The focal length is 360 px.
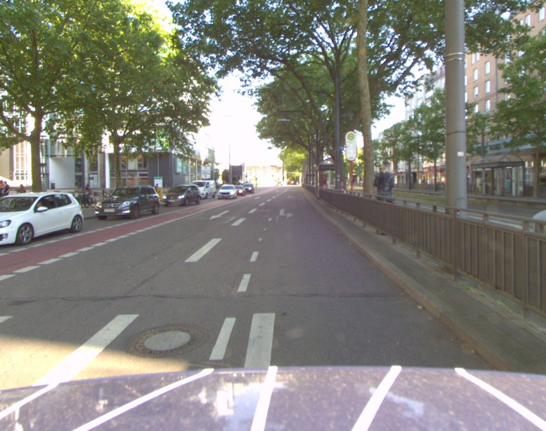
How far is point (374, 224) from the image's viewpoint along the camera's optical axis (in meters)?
9.32

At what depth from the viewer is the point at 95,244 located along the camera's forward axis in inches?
422

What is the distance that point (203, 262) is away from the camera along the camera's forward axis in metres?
7.83

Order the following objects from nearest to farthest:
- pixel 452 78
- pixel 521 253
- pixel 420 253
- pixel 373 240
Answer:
pixel 521 253 → pixel 452 78 → pixel 420 253 → pixel 373 240

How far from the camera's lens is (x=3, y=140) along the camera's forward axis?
86.7ft

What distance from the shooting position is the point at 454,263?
501 cm

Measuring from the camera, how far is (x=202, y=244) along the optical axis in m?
10.3

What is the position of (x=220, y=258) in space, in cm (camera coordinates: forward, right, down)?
(831, -120, 94)

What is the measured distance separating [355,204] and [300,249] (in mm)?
3491

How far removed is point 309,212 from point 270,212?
2.20 metres

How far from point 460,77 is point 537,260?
9.26 feet

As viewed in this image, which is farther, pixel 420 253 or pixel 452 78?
pixel 420 253

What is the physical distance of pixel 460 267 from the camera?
16.7ft

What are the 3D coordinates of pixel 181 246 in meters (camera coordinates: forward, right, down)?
(10.04, -2.51, 0.82)

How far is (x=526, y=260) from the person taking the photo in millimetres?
3444

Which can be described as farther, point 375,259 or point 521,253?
point 375,259

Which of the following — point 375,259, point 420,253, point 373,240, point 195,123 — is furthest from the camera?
point 195,123

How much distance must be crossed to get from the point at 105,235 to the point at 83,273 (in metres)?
5.74

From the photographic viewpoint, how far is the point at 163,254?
355 inches

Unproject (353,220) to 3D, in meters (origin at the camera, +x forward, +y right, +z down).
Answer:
(12.03, 2.62, 0.13)

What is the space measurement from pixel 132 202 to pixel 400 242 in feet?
45.6

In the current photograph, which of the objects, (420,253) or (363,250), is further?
(363,250)

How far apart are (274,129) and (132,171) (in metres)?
26.9
